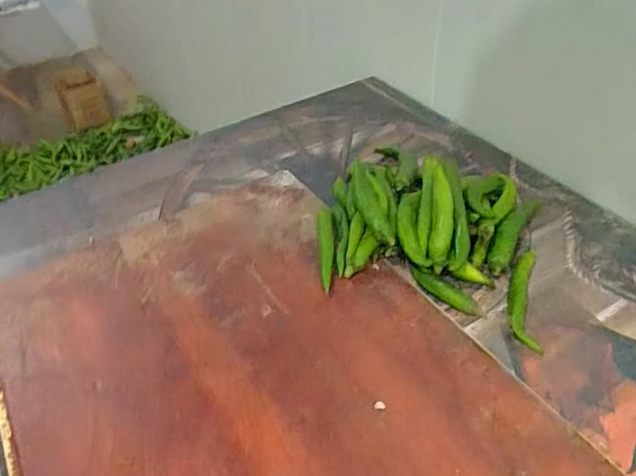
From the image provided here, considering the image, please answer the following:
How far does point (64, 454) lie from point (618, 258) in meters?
0.602

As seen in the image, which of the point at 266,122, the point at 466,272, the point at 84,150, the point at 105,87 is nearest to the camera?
the point at 466,272

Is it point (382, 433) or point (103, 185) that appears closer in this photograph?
point (382, 433)

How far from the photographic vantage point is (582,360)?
1.685ft

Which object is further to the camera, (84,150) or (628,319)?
(84,150)

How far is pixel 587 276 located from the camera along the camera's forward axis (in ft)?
1.977

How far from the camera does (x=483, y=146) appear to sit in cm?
81.5

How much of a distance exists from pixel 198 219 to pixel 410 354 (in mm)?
334

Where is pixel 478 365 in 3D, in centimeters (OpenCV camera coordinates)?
(14.9, 11.8, 50.5)

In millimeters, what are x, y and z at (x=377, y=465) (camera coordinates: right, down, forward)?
(47, 181, 431)

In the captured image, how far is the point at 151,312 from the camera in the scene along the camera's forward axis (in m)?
0.589

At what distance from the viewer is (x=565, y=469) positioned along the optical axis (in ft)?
1.384

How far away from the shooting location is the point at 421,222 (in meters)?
0.602

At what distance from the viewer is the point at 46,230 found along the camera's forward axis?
75.1 cm

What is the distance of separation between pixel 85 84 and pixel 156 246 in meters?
1.909

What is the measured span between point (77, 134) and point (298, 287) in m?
2.032

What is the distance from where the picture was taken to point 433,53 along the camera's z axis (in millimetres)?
1038

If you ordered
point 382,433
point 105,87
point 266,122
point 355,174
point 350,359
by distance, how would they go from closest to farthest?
point 382,433 → point 350,359 → point 355,174 → point 266,122 → point 105,87

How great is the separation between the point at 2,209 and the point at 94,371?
0.366 meters

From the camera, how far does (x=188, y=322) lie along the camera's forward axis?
57.3 cm

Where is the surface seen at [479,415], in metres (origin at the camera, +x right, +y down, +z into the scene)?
(0.138, 0.151, 0.462)

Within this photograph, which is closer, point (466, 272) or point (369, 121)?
point (466, 272)

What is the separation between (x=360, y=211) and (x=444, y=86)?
1.949ft
